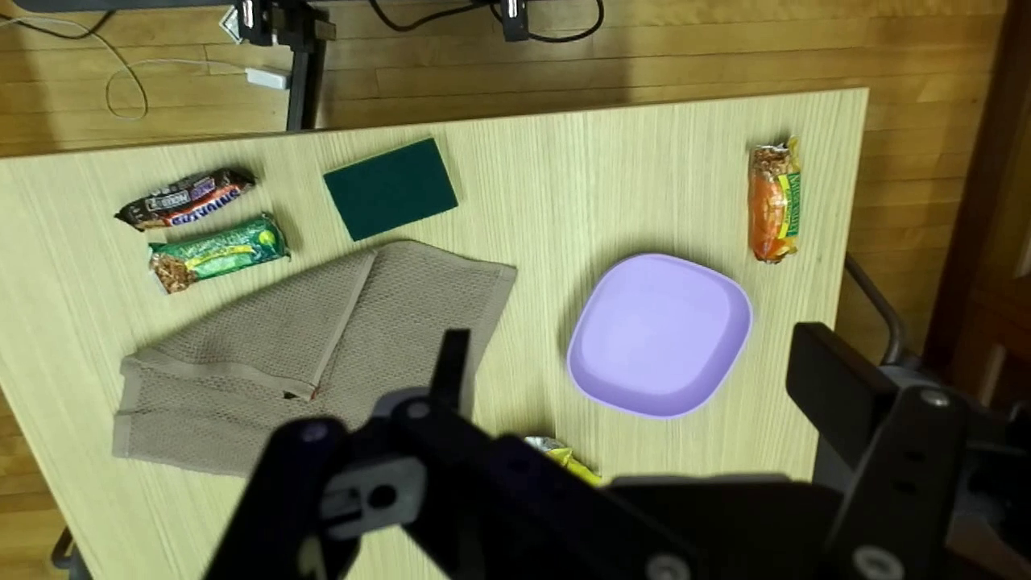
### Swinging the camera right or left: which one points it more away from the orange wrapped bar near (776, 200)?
left

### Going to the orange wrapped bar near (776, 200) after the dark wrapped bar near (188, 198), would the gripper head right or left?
right

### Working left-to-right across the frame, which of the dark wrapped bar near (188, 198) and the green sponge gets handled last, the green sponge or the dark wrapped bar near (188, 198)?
the green sponge

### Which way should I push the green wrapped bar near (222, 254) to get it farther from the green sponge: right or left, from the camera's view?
left

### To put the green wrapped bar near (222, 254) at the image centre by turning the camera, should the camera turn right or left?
left

